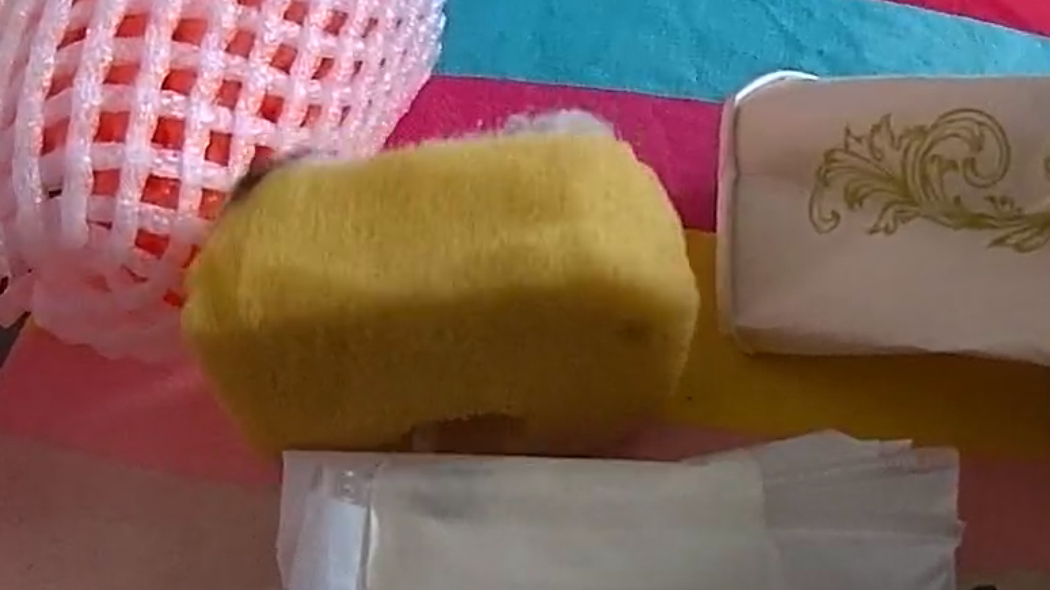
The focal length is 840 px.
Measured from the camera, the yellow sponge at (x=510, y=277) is 9.6 cm away.
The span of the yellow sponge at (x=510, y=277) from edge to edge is 3.8 cm.
